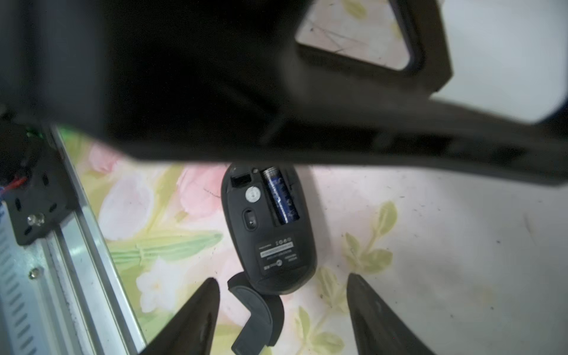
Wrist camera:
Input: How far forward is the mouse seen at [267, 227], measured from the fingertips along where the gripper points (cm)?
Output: 4.6 centimetres
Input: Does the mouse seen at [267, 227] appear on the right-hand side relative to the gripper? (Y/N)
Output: N
